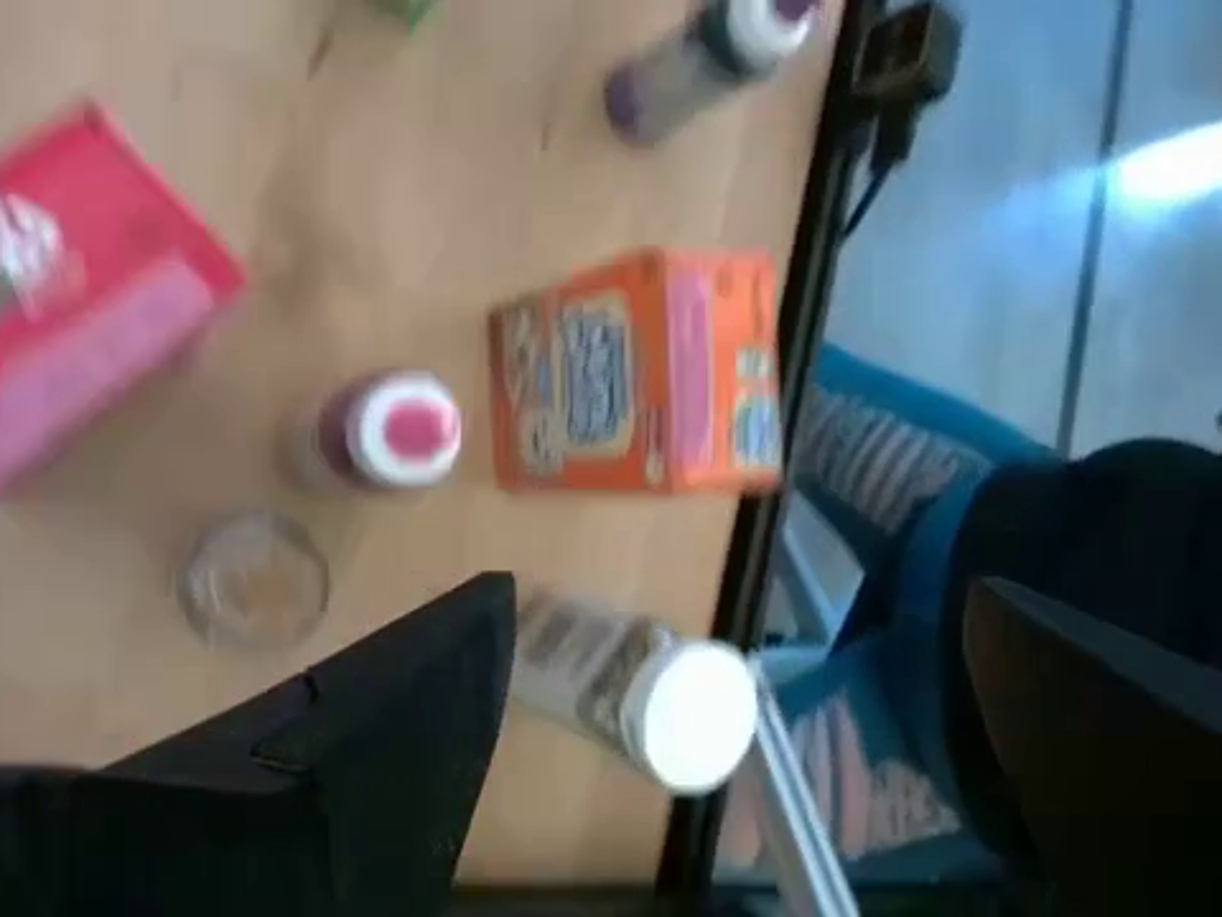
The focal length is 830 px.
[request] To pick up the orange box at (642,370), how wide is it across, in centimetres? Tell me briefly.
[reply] Just about 7.1cm.
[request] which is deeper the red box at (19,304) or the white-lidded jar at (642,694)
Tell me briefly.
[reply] Farther: the white-lidded jar
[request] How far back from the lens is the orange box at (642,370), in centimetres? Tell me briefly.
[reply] 24.0cm or so.
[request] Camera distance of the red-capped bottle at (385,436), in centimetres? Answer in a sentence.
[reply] It's roughly 20.9cm from the lens.
